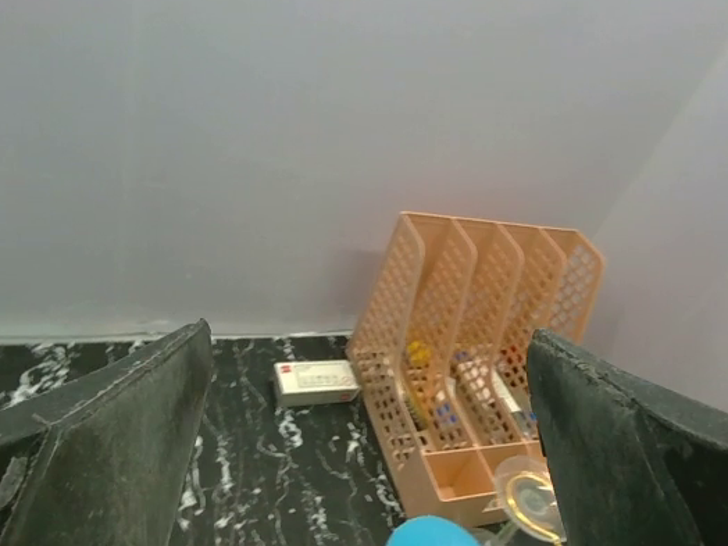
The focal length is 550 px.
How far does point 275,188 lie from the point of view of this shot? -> I'd say 0.739 metres.
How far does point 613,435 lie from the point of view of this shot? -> I'd say 0.094 metres.
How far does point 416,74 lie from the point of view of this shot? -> I'd say 0.703 metres.
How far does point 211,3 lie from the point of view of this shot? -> I'd say 0.576 metres.
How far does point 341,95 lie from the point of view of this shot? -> I'd say 0.688 metres.
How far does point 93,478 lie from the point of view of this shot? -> I'd say 0.089 metres.
